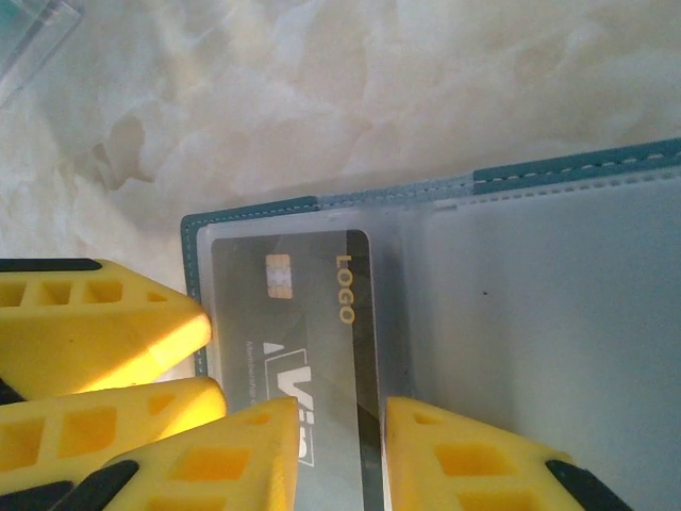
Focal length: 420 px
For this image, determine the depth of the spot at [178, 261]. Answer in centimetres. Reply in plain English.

From the viewpoint of this photo, the spot at [178, 261] is 15.3 centimetres away.

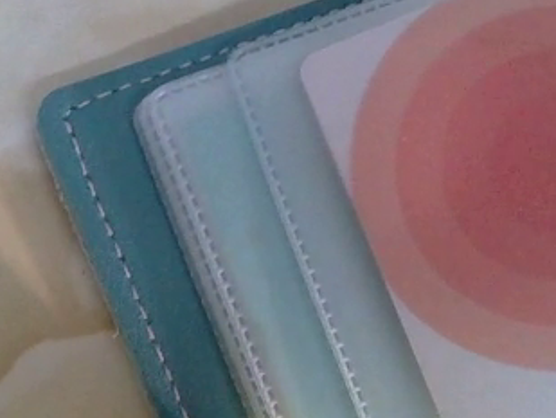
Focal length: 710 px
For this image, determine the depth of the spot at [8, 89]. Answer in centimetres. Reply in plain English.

From the viewpoint of this photo, the spot at [8, 89] is 9.3 centimetres away.

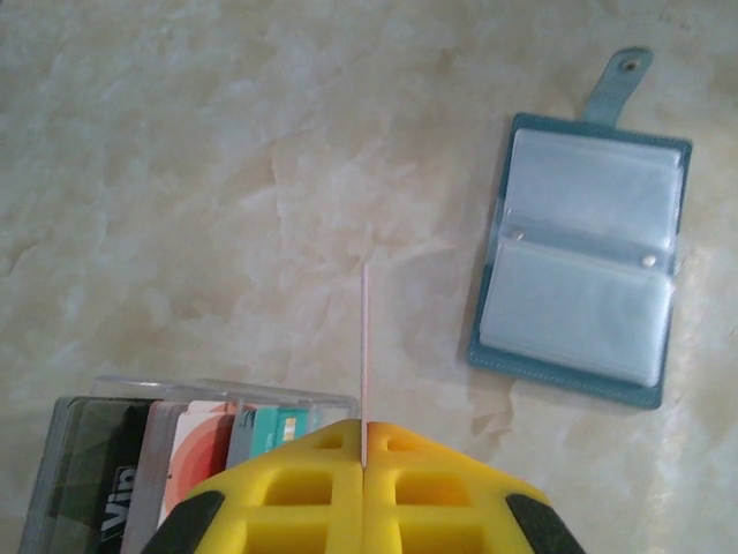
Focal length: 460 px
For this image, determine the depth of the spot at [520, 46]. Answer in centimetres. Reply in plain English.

From the viewpoint of this photo, the spot at [520, 46] is 29.8 centimetres away.

